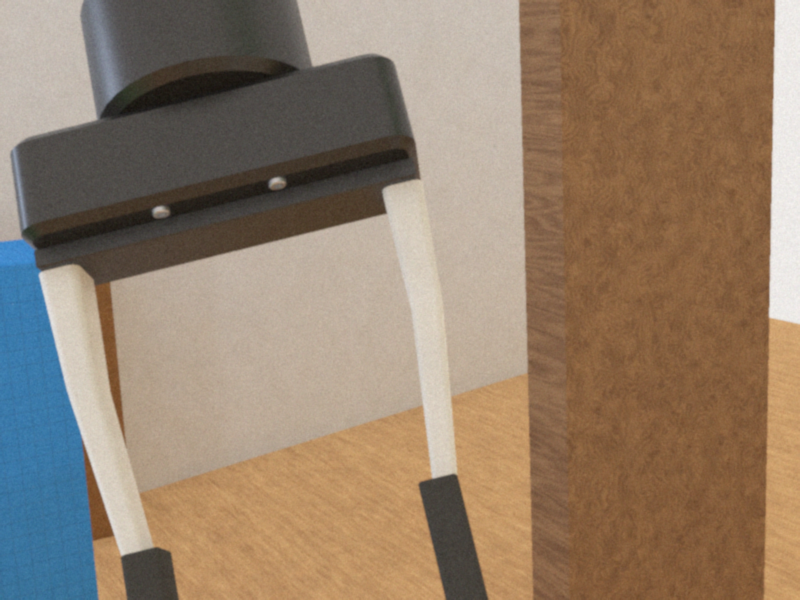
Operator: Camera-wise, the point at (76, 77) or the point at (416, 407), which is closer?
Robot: the point at (76, 77)
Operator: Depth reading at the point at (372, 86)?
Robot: 32.6cm
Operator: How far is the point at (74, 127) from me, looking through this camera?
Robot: 33.1cm
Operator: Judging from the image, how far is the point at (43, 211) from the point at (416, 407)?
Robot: 395.9cm
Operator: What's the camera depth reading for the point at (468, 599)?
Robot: 29.6cm
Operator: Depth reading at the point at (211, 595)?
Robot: 279.4cm
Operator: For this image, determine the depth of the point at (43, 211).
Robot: 32.2cm
